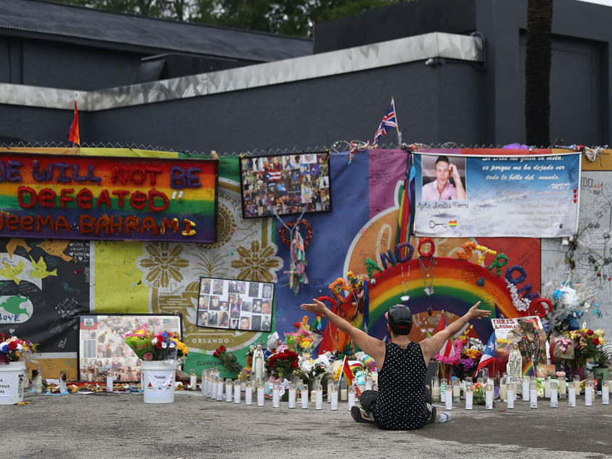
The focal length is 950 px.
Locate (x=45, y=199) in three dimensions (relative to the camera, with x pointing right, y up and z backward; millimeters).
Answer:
(-3318, 377, -12169)

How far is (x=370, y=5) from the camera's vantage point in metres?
45.0

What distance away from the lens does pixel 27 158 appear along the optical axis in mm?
12156

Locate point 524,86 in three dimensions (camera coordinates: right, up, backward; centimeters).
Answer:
(410, 268, -1781)

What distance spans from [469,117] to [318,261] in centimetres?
571

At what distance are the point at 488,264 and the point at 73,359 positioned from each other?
18.0 feet

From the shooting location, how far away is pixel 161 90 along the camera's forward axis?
20698 millimetres

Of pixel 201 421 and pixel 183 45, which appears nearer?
pixel 201 421

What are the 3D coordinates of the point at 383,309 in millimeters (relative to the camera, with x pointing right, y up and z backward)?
(985, -1022, -12129)

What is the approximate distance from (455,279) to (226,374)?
3184 mm

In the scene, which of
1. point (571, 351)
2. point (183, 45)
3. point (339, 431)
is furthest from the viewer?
point (183, 45)

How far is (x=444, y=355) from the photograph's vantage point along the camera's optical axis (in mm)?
11737

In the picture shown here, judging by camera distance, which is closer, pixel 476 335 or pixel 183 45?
pixel 476 335

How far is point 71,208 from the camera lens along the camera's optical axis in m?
12.2

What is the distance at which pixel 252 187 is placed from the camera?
12369 mm

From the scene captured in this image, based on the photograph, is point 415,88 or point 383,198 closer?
point 383,198

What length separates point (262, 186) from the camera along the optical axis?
40.6ft

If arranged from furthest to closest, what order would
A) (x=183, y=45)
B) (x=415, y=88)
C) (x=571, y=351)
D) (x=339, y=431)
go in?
(x=183, y=45)
(x=415, y=88)
(x=571, y=351)
(x=339, y=431)

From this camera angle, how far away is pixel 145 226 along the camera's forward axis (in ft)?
40.3

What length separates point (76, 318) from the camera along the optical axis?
1230 cm

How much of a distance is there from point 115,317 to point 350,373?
10.4ft

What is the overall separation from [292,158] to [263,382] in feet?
9.69

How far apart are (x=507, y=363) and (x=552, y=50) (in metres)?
9.04
